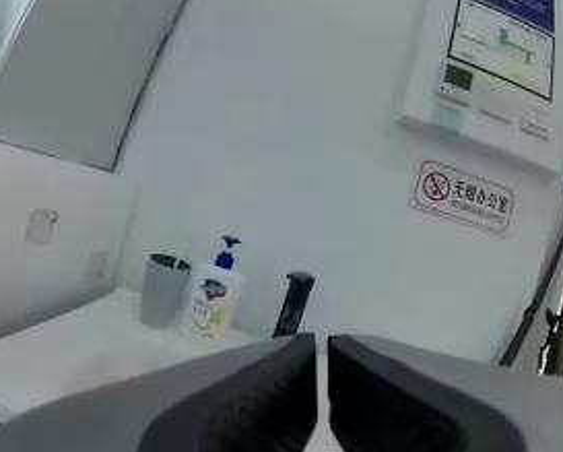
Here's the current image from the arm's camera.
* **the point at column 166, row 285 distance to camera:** 54.4 centimeters.
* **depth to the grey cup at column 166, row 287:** 54.5 centimeters.
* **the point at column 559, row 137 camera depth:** 56.0 centimeters.
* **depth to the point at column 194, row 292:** 55.4 centimeters.
